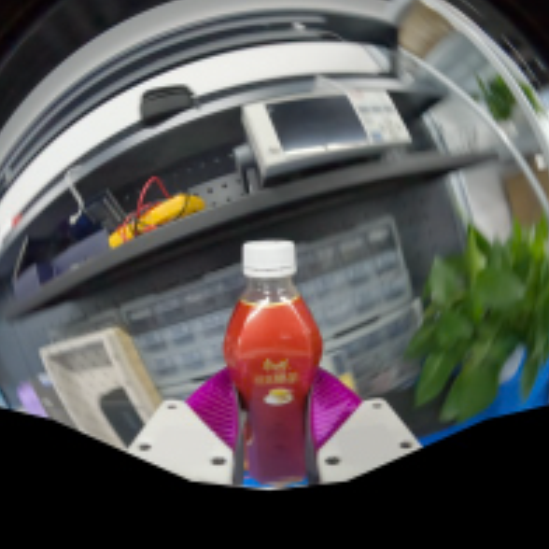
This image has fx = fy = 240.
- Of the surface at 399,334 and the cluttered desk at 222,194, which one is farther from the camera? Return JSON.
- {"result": "cluttered desk at 222,194"}
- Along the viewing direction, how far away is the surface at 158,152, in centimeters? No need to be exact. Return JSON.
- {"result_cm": 43}
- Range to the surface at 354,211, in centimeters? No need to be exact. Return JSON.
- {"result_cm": 58}
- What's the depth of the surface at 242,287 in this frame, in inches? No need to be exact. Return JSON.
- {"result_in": 17}
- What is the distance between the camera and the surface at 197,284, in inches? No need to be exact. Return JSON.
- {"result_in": 16}
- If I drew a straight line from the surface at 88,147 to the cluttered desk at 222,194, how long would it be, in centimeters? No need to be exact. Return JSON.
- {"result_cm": 49}
